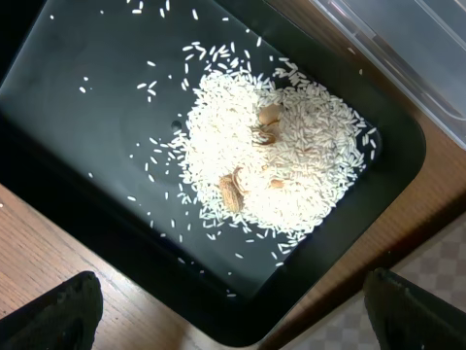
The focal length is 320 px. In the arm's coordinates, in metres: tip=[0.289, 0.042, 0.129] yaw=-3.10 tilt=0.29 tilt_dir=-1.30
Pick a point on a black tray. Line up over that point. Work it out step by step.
Black tray: at (41, 132)
Going straight down, the gripper lands at: (241, 190)
Gap right in the picture ≈ -0.154 m
Gap up in the picture ≈ 0.039 m
Picture right, in the arm's axes = (cos(yaw), sin(yaw)) = (cos(-3.10), sin(-3.10)) = (-0.999, -0.042)
Picture up, in the arm's axes = (-sin(yaw), cos(yaw)) = (0.042, -0.999)
Move = gap right × picture right + gap up × picture up = -0.154 × (-0.999, -0.042) + 0.039 × (0.042, -0.999) = (0.155, -0.032) m
Target = tip + move = (0.289, 0.042) + (0.155, -0.032) = (0.444, 0.010) m
Distance to move = √(0.155² + (-0.032)²) = 0.158 m
Lined up already (within 0.02 m)? 0.158 ≥ 0.02, so no
